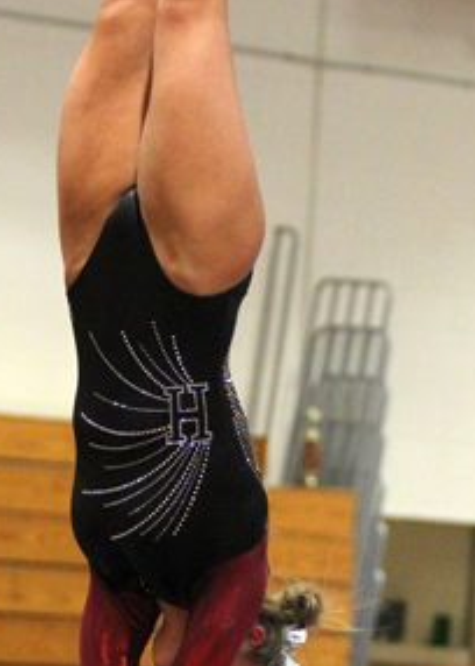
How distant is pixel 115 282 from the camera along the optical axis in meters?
6.09

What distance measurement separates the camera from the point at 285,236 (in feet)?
62.4

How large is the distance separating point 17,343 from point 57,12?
168cm

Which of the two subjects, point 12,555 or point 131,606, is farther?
point 12,555

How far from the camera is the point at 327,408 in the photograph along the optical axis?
62.0 ft

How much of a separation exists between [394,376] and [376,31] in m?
1.88

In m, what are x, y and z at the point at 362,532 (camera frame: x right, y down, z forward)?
(0.64, 1.02, 18.61)

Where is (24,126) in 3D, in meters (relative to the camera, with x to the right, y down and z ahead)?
(-1.05, -1.01, 17.86)

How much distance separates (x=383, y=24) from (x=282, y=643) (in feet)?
44.3

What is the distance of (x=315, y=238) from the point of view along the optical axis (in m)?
19.2

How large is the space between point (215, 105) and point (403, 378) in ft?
44.8

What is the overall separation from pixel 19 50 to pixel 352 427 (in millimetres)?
2692

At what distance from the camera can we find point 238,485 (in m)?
6.05

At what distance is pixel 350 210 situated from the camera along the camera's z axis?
19435 millimetres

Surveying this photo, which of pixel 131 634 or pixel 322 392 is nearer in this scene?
pixel 131 634

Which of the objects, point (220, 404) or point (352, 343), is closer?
point (220, 404)

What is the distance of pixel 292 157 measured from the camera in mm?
19135

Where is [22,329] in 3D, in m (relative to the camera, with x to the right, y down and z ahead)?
(-1.05, -0.02, 17.75)

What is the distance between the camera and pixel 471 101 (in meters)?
20.2

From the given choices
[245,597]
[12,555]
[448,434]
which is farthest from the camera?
[448,434]

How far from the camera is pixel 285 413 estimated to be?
18908mm

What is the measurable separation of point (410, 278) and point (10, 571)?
4.04 metres

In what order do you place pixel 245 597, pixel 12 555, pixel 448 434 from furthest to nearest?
pixel 448 434 → pixel 12 555 → pixel 245 597
